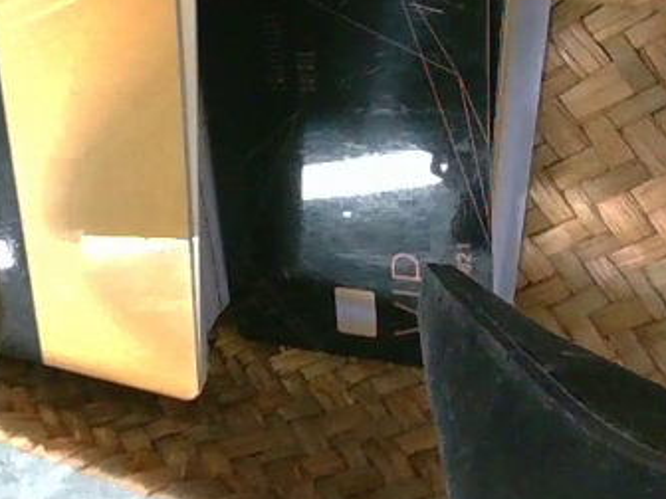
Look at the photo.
depth at the spot at pixel 34,183 = 0.157 m
direct distance the spot at pixel 389,282–the spot at pixel 310,218 = 0.020 m
depth at the spot at pixel 419,195 = 0.164 m
the spot at pixel 110,391 distance from lens = 0.181 m
the spot at pixel 450,113 z distance from camera = 0.154 m
estimated depth of the spot at pixel 381,123 = 0.158 m
